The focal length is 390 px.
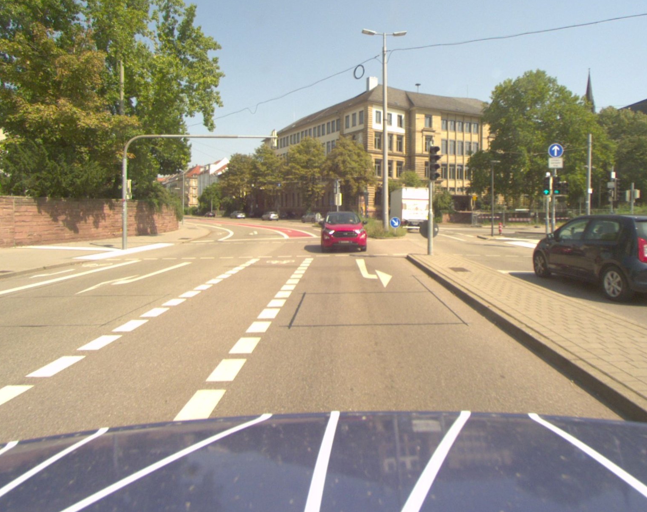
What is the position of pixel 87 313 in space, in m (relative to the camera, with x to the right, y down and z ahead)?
(-4.11, 0.98, 7.02)

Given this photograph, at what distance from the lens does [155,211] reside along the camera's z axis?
1071 inches

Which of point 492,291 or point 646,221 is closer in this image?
point 492,291

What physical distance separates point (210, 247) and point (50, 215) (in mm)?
7850

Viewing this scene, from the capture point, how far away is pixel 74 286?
975 cm

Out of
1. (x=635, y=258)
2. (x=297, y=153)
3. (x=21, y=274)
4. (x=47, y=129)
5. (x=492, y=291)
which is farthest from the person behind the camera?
(x=297, y=153)

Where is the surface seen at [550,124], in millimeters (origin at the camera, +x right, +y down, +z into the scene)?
(30394, -17533, 49109)

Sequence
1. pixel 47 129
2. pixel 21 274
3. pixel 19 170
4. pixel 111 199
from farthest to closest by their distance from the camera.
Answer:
pixel 111 199 > pixel 47 129 > pixel 19 170 > pixel 21 274

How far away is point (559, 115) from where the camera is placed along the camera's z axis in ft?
151

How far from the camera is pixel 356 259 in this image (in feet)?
46.3

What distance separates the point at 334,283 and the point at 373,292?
1188 mm

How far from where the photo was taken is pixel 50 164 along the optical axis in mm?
17735

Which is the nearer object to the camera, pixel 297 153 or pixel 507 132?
pixel 507 132

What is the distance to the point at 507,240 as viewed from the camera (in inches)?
886

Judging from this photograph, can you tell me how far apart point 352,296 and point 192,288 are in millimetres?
3691

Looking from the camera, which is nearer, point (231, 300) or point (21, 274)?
point (231, 300)

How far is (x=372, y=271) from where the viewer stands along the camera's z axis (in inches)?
440

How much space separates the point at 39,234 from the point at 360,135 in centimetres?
5191

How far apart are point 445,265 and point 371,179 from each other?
46.1 m

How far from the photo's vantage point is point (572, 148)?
1922 inches

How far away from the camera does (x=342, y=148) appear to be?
55095mm

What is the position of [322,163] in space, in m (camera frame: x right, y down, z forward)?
(-0.10, -16.08, 66.01)

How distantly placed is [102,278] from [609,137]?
201 ft
